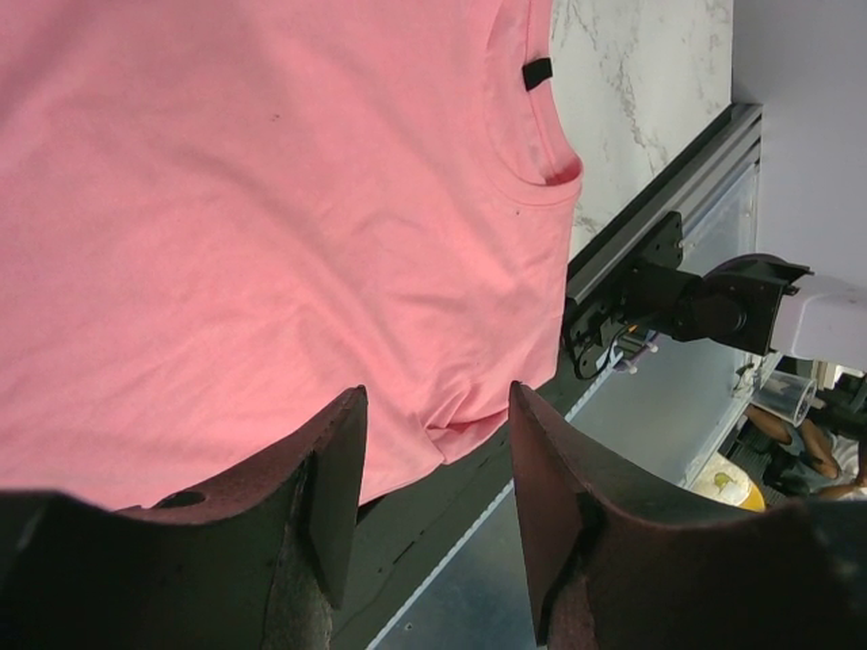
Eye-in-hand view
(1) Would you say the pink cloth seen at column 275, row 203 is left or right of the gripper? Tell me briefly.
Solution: Left, judging by the image.
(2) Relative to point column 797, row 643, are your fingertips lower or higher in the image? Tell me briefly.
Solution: In the image, the fingertips appear higher than point column 797, row 643.
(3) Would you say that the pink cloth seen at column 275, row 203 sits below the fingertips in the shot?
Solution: No.
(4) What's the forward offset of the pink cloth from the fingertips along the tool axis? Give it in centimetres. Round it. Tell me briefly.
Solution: 14 cm ahead.
